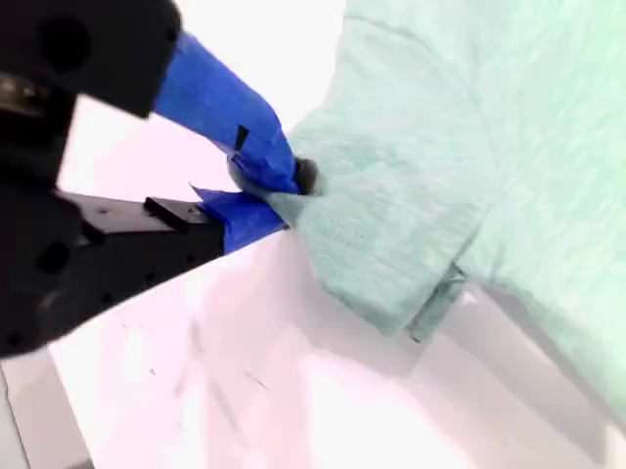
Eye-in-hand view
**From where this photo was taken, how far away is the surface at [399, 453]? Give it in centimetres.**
Roughly 9.9 centimetres from the viewpoint.

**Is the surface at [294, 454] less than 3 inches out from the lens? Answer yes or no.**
no

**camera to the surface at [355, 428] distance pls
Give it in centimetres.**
About 10.6 centimetres.

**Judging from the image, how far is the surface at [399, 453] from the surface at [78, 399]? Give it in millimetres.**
It comes to 186 millimetres.

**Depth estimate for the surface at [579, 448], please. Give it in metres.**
It's 0.076 metres away.

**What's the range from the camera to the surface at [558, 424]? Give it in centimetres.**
About 7.8 centimetres.

